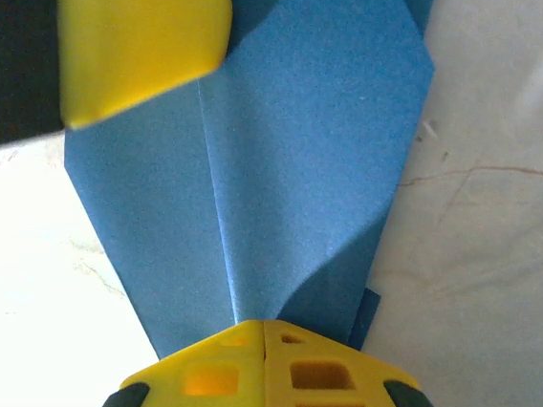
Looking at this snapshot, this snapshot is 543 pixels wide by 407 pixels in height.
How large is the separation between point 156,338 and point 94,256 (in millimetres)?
33

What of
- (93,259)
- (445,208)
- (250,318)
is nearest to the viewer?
(445,208)

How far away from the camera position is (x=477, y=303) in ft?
0.23

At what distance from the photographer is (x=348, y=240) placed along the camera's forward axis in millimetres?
75

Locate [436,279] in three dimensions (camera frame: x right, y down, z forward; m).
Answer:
(0.031, 0.014, 0.071)

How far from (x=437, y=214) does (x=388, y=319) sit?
2.4 cm

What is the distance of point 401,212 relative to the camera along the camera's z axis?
0.07 m

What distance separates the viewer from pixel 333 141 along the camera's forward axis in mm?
72

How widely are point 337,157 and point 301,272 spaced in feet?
0.09

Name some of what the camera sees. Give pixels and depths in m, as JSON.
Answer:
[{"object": "paper", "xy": [302, 161], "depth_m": 0.075}]

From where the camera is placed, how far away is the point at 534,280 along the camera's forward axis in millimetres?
64

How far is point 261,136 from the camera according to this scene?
0.08 metres

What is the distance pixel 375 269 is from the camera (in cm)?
7.6

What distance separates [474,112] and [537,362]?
0.04 m

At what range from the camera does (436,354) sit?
0.243ft

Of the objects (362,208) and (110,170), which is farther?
(110,170)

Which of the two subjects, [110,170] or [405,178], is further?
[110,170]

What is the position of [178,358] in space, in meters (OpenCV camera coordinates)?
(-0.018, 0.030, 0.072)
